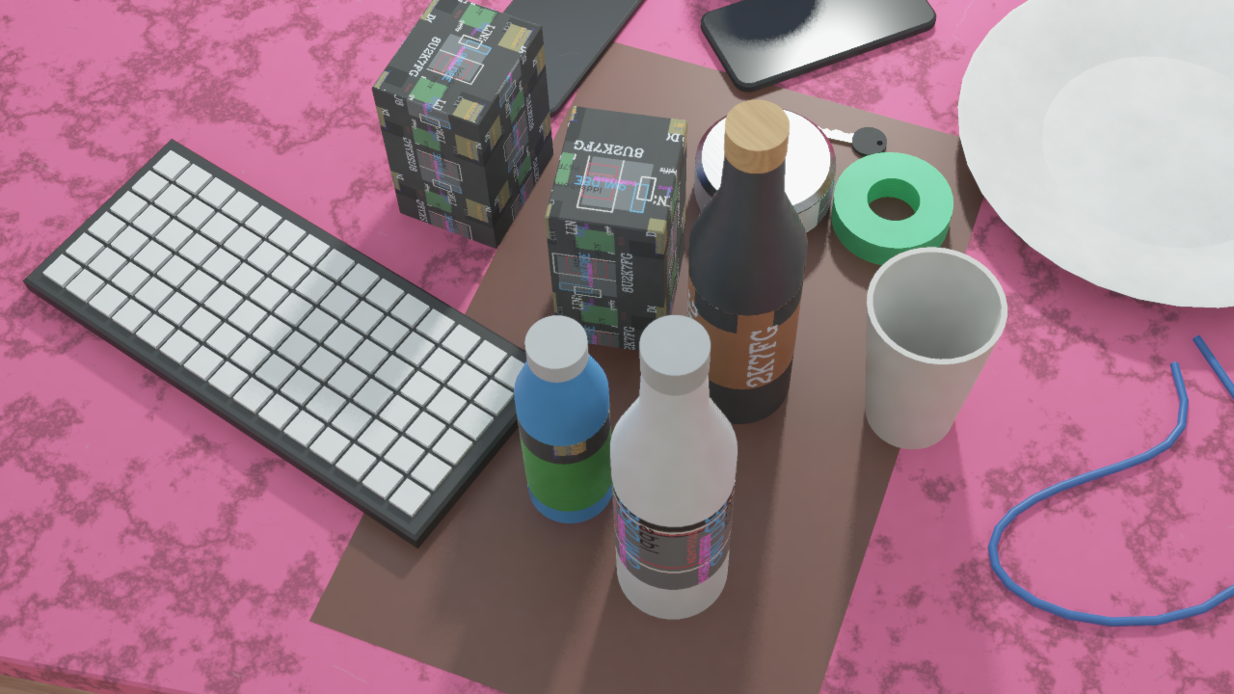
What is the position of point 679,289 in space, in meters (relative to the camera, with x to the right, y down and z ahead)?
(0.037, -0.034, 0.991)

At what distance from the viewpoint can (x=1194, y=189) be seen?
1.02 meters

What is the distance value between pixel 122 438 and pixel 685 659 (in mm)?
346

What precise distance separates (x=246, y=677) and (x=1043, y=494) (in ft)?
1.45

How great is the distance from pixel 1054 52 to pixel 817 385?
0.957ft

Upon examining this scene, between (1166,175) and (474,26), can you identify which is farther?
(1166,175)

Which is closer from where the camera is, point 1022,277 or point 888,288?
point 888,288

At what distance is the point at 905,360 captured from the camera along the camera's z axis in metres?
0.84

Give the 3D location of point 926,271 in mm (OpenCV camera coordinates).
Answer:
(164, -40, 879)

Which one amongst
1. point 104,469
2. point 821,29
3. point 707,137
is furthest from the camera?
point 821,29

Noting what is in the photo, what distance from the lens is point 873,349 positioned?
0.86 m

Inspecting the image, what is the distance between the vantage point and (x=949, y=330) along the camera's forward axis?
2.986ft

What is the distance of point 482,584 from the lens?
0.90 meters

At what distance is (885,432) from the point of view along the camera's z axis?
36.41 inches

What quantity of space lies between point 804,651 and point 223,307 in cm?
39.0

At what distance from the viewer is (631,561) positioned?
83.9cm

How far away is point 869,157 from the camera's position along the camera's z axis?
39.98 inches
